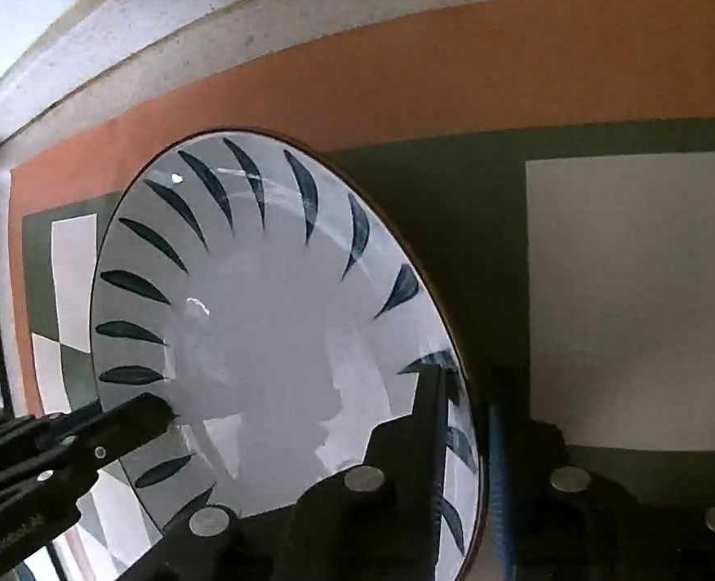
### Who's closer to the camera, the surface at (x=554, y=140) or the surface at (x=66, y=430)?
surface at (x=554, y=140)

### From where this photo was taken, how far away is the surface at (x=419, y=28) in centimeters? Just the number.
12.9

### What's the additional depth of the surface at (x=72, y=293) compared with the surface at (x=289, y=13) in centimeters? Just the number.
10.9

